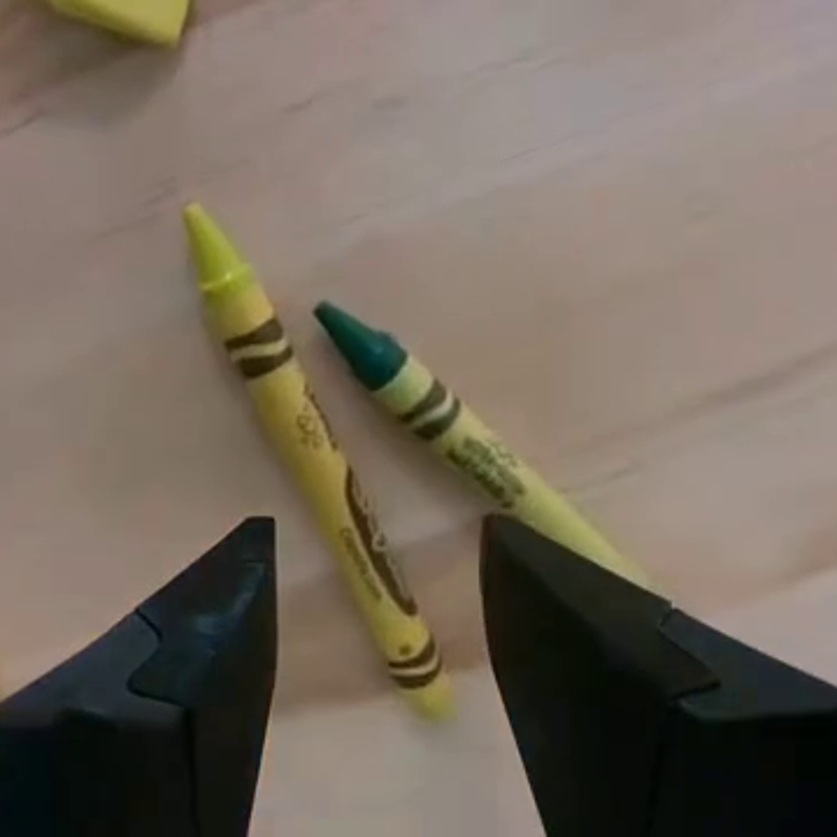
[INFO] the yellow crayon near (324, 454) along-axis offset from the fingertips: 0.9 cm.
